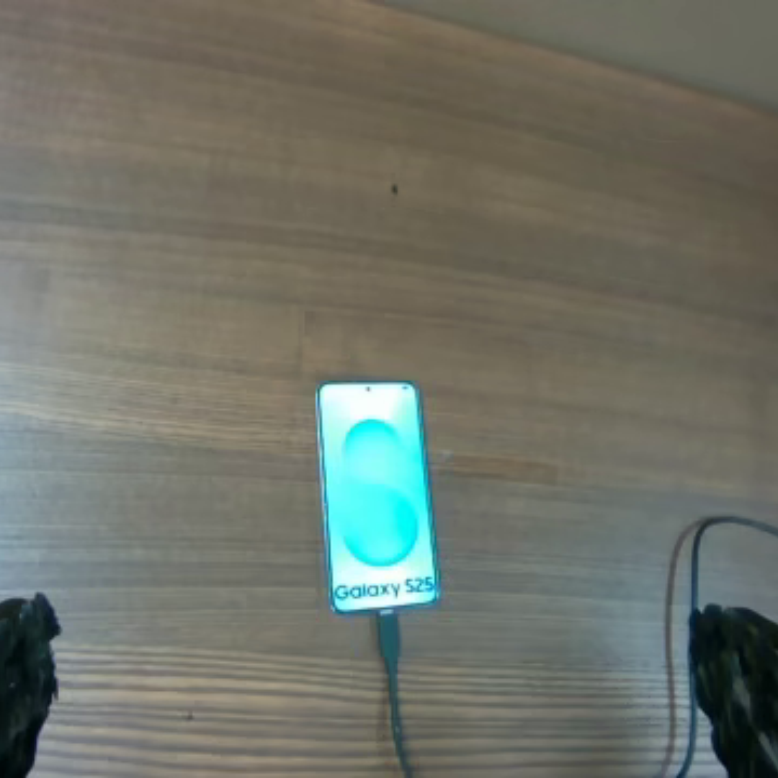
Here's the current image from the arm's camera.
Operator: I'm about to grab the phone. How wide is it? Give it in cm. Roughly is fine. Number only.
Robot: 7
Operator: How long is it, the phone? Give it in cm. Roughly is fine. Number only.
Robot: 14
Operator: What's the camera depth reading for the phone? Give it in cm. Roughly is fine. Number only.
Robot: 46
